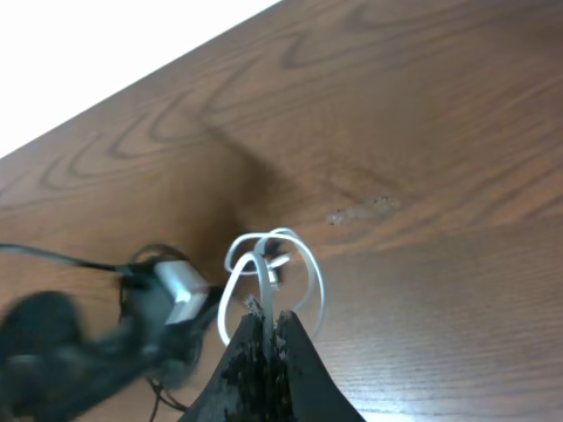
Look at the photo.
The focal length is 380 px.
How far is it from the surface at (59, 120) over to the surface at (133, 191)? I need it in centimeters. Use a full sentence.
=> The distance from the surface at (59, 120) to the surface at (133, 191) is 25 cm.
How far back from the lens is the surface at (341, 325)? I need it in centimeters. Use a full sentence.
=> The camera sees the surface at (341, 325) at a depth of 42 cm.
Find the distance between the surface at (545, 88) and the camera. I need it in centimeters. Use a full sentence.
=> The z-distance from the camera to the surface at (545, 88) is 36 cm.
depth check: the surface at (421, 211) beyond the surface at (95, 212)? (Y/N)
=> N
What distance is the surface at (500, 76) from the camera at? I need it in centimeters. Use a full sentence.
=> Looking through the camera, the surface at (500, 76) is about 38 cm away.
